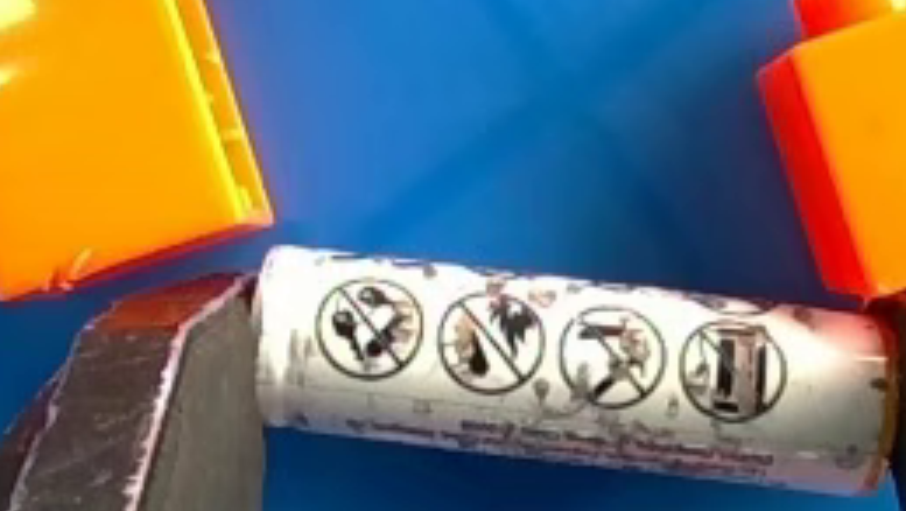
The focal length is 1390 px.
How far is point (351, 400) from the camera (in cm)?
10.3
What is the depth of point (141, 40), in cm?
10.1
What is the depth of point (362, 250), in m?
0.118
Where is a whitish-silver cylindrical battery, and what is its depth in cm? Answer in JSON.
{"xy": [390, 351], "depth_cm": 10.2}
